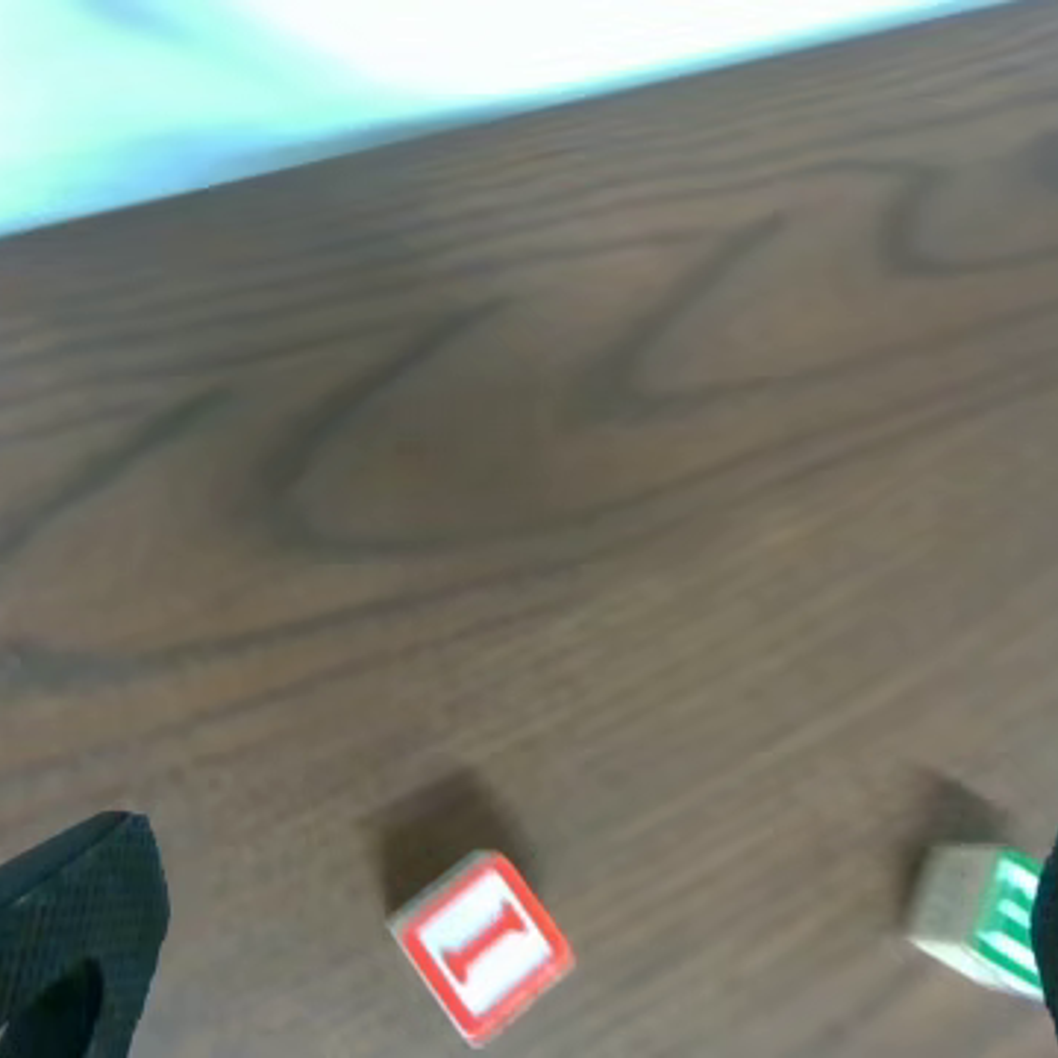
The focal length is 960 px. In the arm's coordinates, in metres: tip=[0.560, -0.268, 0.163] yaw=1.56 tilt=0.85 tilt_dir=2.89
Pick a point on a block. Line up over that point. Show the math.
Block: at (477, 936)
Going straight down, the gripper lands at: (418, 878)
Gap right in the image ≈ 0.011 m
Gap up in the image ≈ -0.012 m
Image right, in the arm's axes = (cos(yaw), sin(yaw)) = (cos(1.56), sin(1.56)) = (0.011, 1.000)
Image up, in the arm's axes = (-sin(yaw), cos(yaw)) = (-1.000, 0.011)
Move = gap right × image right + gap up × image up = 0.011 × (0.011, 1.000) + (-0.012) × (-1.000, 0.011) = (0.012, 0.011) m
Target = tip + move = (0.560, -0.268) + (0.012, 0.011) = (0.572, -0.257) m
Distance to move = √(0.012² + 0.011²) = 0.016 m
Lined up to begin with (within 0.02 m)? 0.016 < 0.02, so yes
